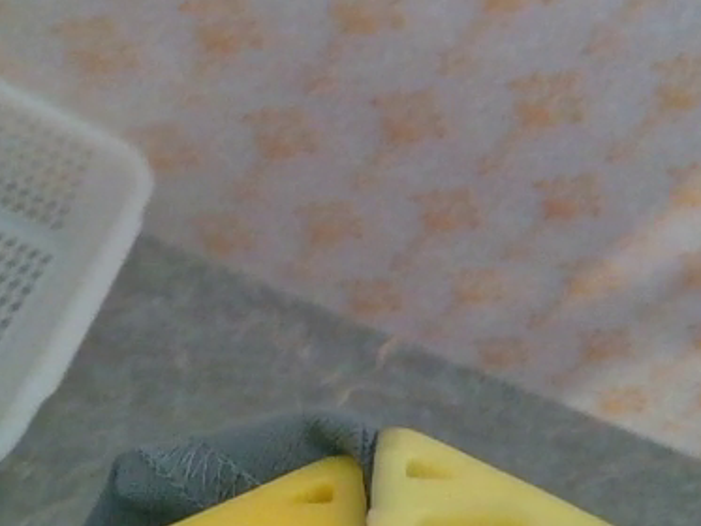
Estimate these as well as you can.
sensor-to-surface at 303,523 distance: 7 centimetres
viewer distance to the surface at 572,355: 70 centimetres
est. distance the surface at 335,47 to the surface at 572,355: 39 centimetres
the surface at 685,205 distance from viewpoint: 55 centimetres
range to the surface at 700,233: 57 centimetres
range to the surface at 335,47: 48 centimetres
